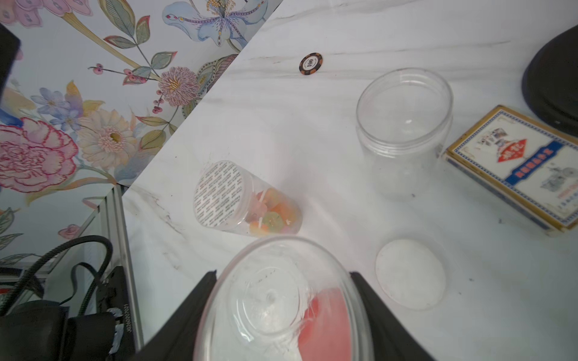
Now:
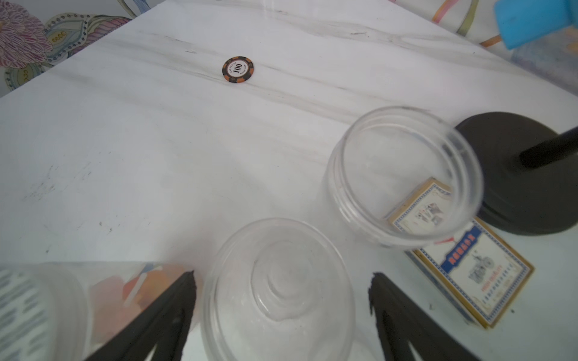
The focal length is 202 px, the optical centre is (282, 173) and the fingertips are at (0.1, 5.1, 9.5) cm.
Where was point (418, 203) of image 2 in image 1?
[481, 131]
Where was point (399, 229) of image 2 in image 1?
[458, 154]
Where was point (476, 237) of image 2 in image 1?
[555, 151]
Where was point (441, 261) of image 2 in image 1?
[506, 176]
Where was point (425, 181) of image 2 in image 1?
[491, 110]
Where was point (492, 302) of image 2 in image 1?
[571, 207]
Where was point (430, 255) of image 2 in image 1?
[493, 172]
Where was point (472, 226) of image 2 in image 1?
[551, 141]
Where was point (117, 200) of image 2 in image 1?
[245, 166]
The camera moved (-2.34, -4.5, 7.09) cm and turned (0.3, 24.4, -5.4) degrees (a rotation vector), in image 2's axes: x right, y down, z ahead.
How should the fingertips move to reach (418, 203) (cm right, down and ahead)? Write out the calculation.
Match in image 1: (481, 131)
Lens distortion: small
With the camera's turn undone = (481, 131) rotated by (-0.3, -24.4, 5.4) degrees = (358, 153)
Parallax in x = 358 - 418 = -60 px
Pixels from centre = 358 - 282 = 76 px
Depth = (focal length * move right - pixels from centre * move ahead) / parallax = (202 * (-2.34) - 76 * 7.09) / (-60) = (-472.68 - 538.84) / (-60) = -1011.52 / (-60) = 16.9 cm
Right of the camera = (x - centre x) * depth / focal length = (418 - 282) * 16.9 / 202 = 11.4 cm
Down from the camera = (y - centre y) * depth / focal length = (203 - 173) * 16.9 / 202 = 2.5 cm
From the fingertips = (right, down, depth) - fingertips = (11.4, 2.5, 16.9) - (0.1, 5.1, 9.5) = (11.3, -2.6, 7.4) cm
Between the fingers? no
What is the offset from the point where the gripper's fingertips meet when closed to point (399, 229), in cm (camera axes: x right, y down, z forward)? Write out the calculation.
Match in image 1: (458, 154)
Lens distortion: small, but non-square pixels can throw off triangulation
Depth by eye ≈ 16.2 cm
Right of the camera ≈ 9.4 cm
Down from the camera ≈ 4.2 cm
From the fingertips = (right, down, depth) - fingertips = (9.4, 4.2, 16.2) - (0.1, 5.1, 9.5) = (9.3, -0.9, 6.7) cm
Between the fingers? no
